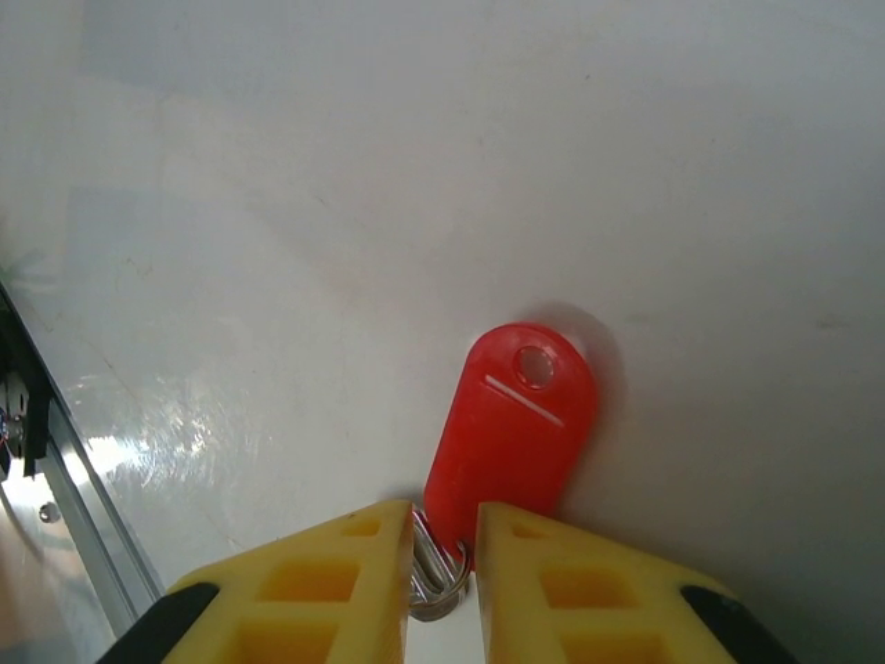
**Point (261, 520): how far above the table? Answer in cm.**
0.0 cm

